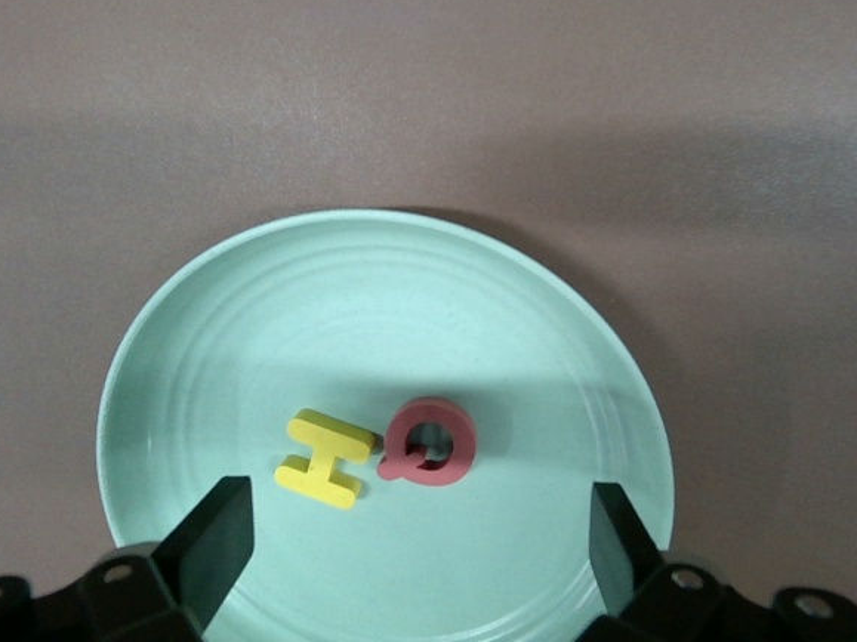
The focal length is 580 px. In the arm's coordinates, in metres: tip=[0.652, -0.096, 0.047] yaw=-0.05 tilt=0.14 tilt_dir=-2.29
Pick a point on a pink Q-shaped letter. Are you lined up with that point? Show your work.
Pink Q-shaped letter: at (406, 460)
Spot straight below the gripper: (441, 439)
Offset right in the image ≈ -0.013 m
Offset up in the image ≈ -0.006 m
Image right, in the arm's axes = (cos(yaw), sin(yaw)) = (cos(-0.05), sin(-0.05)) = (0.999, -0.050)
Image up, in the arm's axes = (-sin(yaw), cos(yaw)) = (0.050, 0.999)
Move = offset right × image right + offset up × image up = -0.013 × (0.999, -0.050) + (-0.006) × (0.050, 0.999) = (-0.013, -0.005) m
Target = tip + move = (0.652, -0.096) + (-0.013, -0.005) = (0.639, -0.101) m
Length of the move = √((-0.013)² + (-0.005)²) = 0.014 m
Lined up (within 0.02 m)? 0.014 < 0.02, so yes
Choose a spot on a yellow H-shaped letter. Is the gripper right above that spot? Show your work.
Yellow H-shaped letter: at (314, 478)
Spot straight below the gripper: (441, 439)
Offset right in the image ≈ -0.047 m
Offset up in the image ≈ -0.014 m
Image right, in the arm's axes = (cos(yaw), sin(yaw)) = (cos(-0.05), sin(-0.05)) = (0.999, -0.050)
Image up, in the arm's axes = (-sin(yaw), cos(yaw)) = (0.050, 0.999)
Move = offset right × image right + offset up × image up = -0.047 × (0.999, -0.050) + (-0.014) × (0.050, 0.999) = (-0.048, -0.012) m
Target = tip + move = (0.652, -0.096) + (-0.048, -0.012) = (0.604, -0.108) m
Length of the move = √((-0.048)² + (-0.012)²) = 0.049 m
Lined up (within 0.02 m)? 0.049 ≥ 0.02, so no
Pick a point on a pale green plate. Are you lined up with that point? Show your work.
Pale green plate: at (347, 315)
Spot straight below the gripper: (441, 439)
Offset right in the image ≈ -0.033 m
Offset up in the image ≈ 0.046 m
Image right, in the arm's axes = (cos(yaw), sin(yaw)) = (cos(-0.05), sin(-0.05)) = (0.999, -0.050)
Image up, in the arm's axes = (-sin(yaw), cos(yaw)) = (0.050, 0.999)
Move = offset right × image right + offset up × image up = -0.033 × (0.999, -0.050) + 0.046 × (0.050, 0.999) = (-0.031, 0.048) m
Target = tip + move = (0.652, -0.096) + (-0.031, 0.048) = (0.621, -0.048) m
Length of the move = √((-0.031)² + 0.048²) = 0.057 m
Lined up (within 0.02 m)? 0.057 ≥ 0.02, so no
